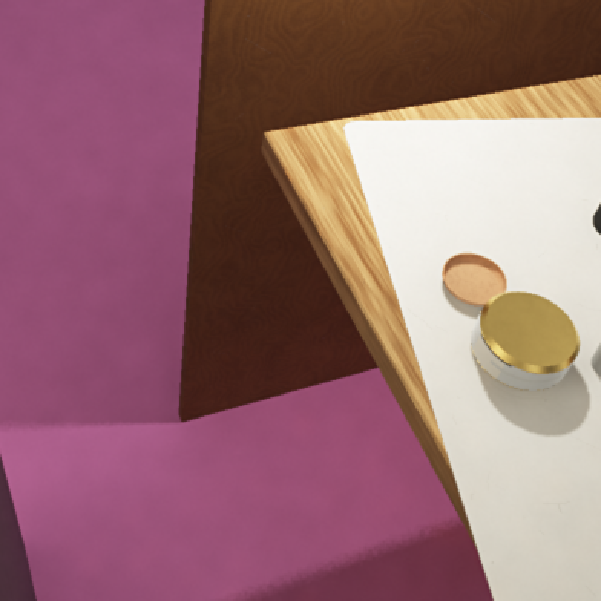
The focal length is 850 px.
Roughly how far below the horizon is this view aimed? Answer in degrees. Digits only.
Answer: 51
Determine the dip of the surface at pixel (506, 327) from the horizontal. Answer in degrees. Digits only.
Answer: 0
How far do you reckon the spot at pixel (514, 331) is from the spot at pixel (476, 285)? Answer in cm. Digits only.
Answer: 8.2
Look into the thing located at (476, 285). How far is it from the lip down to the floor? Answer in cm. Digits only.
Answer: 0.8
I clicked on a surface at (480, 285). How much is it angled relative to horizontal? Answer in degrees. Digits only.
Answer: 0
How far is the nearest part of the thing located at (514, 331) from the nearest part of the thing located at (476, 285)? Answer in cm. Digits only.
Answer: 0.5
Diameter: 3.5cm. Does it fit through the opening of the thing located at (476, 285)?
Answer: yes
